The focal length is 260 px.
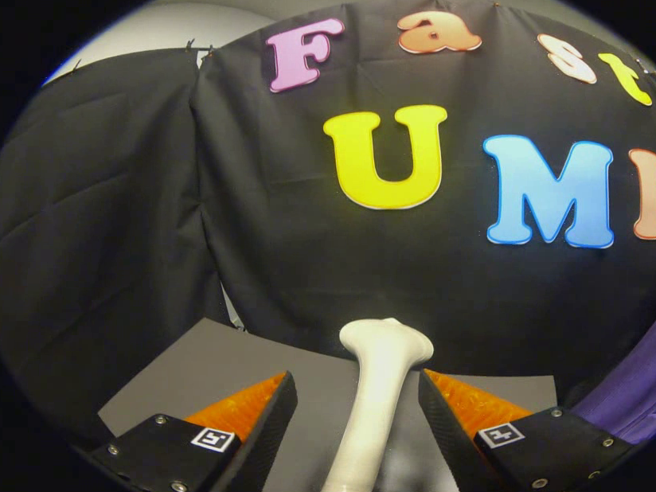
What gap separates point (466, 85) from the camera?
465 mm

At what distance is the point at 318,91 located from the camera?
60.5 cm

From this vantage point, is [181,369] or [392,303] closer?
[181,369]

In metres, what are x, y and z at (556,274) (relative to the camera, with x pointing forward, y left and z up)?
(0.477, -0.588, -0.069)

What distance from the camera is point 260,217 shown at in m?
0.767

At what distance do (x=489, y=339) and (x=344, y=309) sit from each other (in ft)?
1.509

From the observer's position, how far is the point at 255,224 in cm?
77.7

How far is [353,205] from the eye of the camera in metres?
0.671

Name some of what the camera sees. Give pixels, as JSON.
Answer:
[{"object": "steamer", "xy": [372, 403]}]

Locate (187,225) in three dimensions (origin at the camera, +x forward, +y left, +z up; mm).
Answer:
(792, 477, 87)

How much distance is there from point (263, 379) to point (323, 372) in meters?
0.076

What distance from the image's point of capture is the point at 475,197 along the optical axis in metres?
0.546

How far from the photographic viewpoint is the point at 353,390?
0.781ft

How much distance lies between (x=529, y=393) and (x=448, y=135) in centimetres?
61.5

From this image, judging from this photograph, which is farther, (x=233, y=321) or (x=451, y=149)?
(x=233, y=321)

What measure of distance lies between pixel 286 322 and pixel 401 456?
79.6cm

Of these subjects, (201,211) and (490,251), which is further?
(201,211)

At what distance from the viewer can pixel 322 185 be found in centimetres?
68.5
